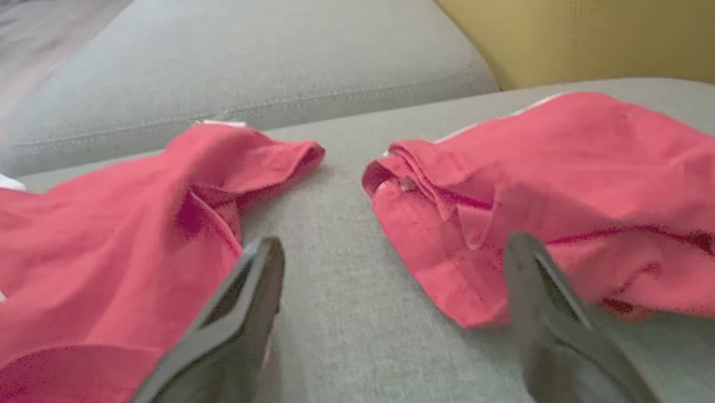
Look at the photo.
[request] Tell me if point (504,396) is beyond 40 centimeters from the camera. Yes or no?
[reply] no
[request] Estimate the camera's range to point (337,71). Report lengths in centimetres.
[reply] Depth: 57.6 centimeters.
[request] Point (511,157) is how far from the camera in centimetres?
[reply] 24.2 centimeters or so.
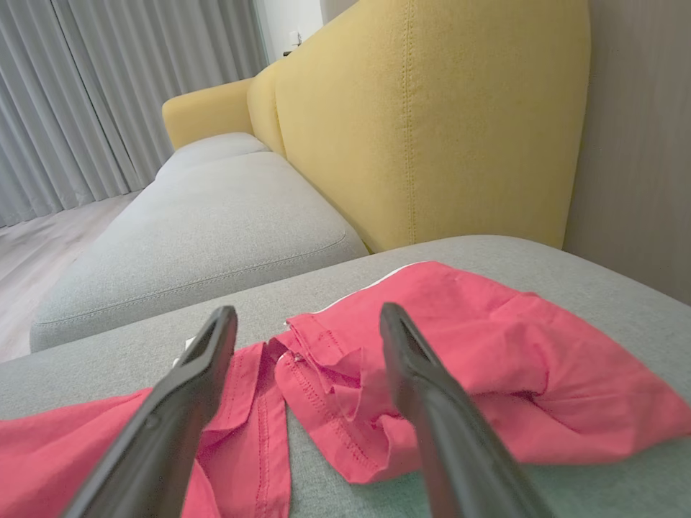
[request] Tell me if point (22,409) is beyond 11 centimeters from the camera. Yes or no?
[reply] yes
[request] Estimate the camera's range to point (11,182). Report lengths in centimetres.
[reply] Depth: 284.2 centimeters.
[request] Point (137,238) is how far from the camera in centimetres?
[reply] 62.0 centimeters or so.
